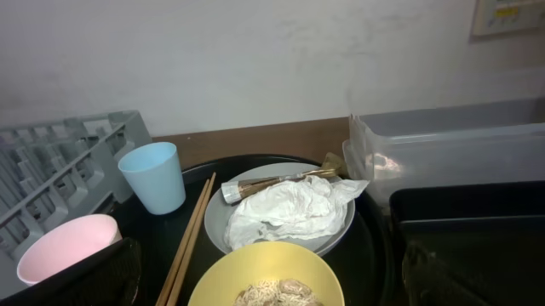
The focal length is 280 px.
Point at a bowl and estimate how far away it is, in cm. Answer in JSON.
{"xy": [265, 276], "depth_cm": 24.2}
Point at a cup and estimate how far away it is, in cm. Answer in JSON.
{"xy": [155, 177], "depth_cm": 35.5}
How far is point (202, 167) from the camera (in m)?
0.457
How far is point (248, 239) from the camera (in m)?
0.319
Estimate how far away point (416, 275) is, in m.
0.085
